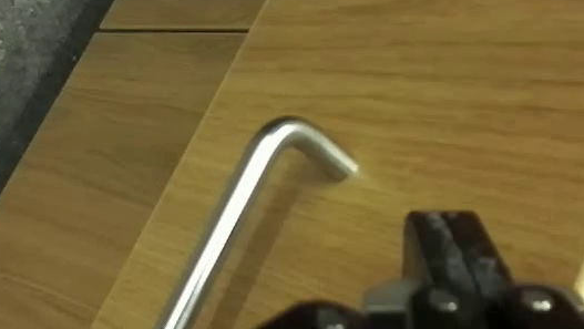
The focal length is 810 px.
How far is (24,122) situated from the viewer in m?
0.939

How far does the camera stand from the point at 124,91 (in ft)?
2.482

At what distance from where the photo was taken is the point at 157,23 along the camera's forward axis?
778 mm

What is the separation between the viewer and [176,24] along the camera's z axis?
2.452 feet

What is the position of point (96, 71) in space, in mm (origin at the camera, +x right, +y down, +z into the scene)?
(-197, -94, 818)

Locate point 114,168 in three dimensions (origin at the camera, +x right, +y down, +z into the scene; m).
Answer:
(-0.153, 0.004, 0.701)

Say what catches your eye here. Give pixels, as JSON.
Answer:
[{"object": "silver handle", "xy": [213, 250]}]

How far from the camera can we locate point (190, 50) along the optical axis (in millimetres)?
711

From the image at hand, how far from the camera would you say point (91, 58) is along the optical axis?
83.9 centimetres

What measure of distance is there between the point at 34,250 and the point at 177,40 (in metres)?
0.227

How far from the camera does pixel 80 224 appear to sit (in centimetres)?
69.2

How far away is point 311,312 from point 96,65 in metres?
0.740

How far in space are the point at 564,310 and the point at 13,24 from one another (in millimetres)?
886

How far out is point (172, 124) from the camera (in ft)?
2.203
